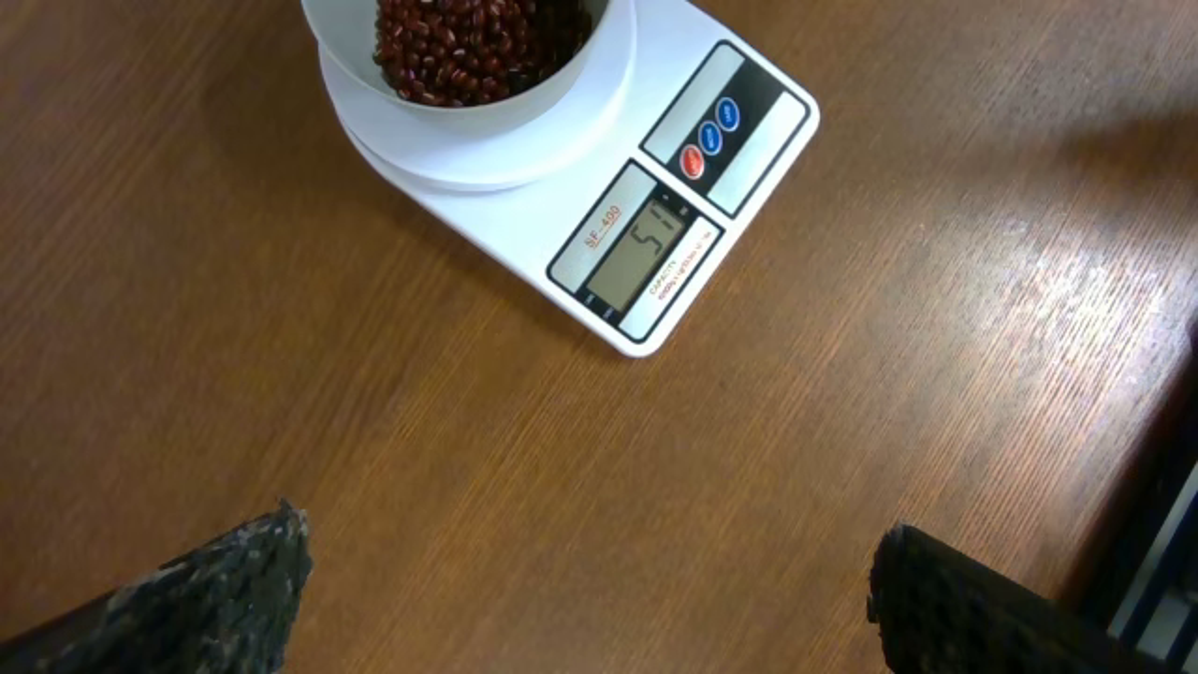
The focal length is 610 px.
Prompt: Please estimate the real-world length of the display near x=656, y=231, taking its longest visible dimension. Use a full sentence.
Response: The true length of the display near x=656, y=231, not its pixel size, is 5 cm.

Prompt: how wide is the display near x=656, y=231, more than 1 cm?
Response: Yep

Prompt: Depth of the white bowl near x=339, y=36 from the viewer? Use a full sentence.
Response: Relative to the camera, the white bowl near x=339, y=36 sits at a depth of 24 cm.

